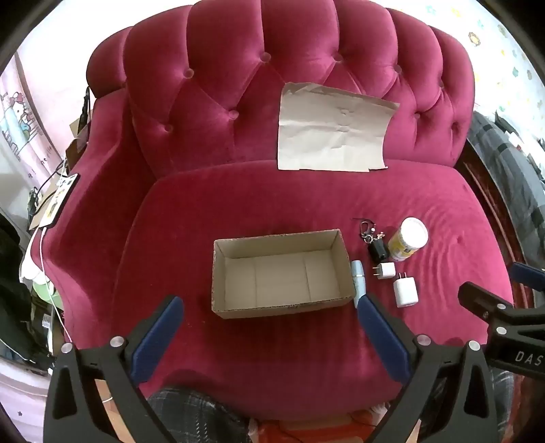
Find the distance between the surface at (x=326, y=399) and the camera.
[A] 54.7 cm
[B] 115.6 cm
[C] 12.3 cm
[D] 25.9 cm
D
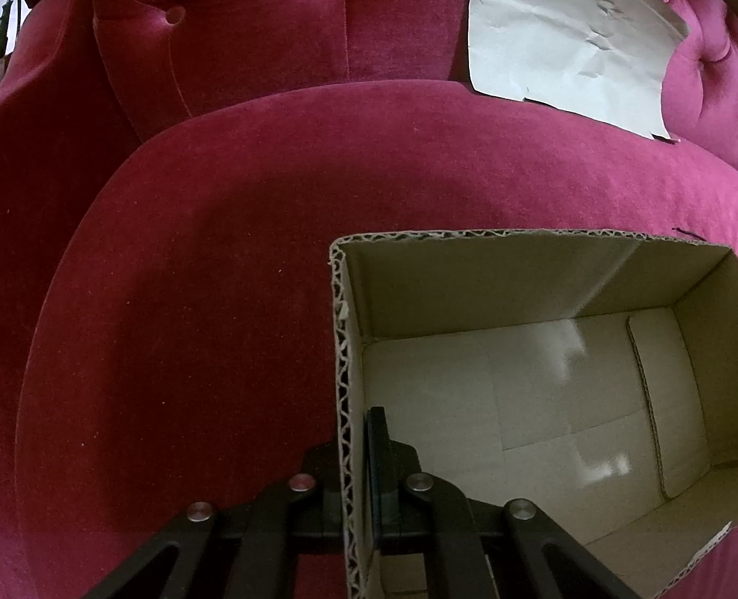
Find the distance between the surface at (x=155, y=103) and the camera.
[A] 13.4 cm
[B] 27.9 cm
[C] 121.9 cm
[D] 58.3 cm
B
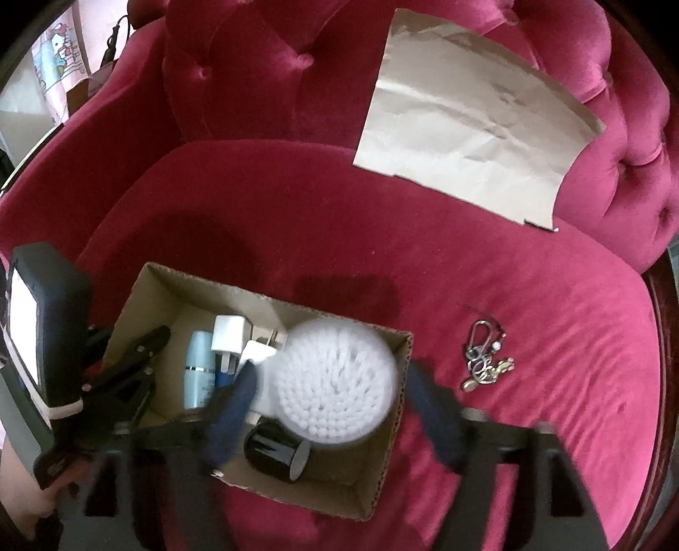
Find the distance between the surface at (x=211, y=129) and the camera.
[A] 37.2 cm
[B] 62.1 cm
A
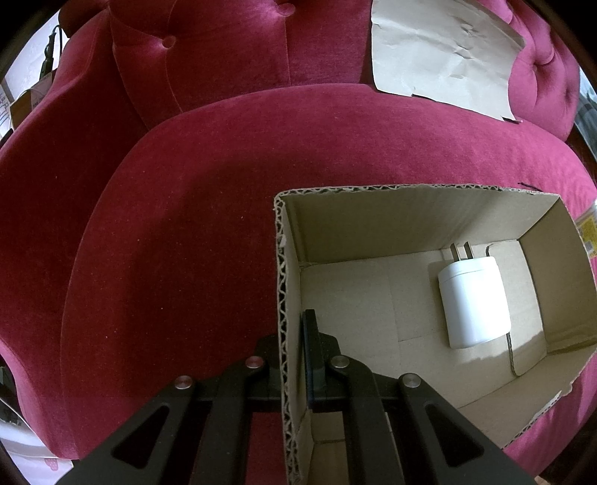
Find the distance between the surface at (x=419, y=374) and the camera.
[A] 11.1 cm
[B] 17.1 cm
A
